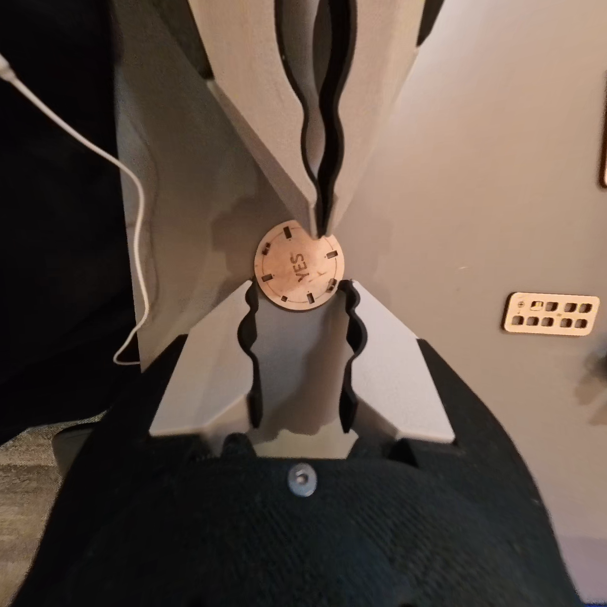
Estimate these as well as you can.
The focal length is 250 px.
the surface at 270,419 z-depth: 17 centimetres
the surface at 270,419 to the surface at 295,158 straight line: 16 centimetres
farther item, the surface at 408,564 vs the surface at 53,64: the surface at 53,64
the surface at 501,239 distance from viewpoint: 15 centimetres
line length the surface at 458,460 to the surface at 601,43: 22 centimetres
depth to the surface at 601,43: 13 centimetres
